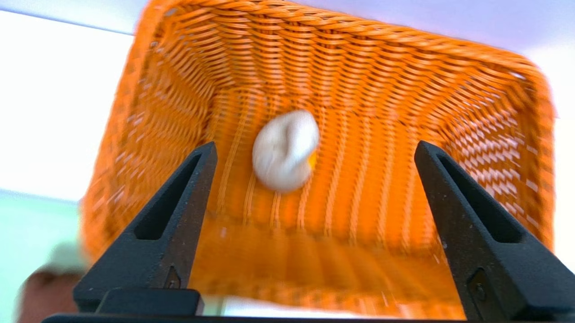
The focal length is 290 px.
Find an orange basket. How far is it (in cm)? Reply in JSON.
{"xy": [330, 246], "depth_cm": 23.5}
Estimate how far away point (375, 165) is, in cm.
26.8
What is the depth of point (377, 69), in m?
0.23
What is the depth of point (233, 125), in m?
0.26
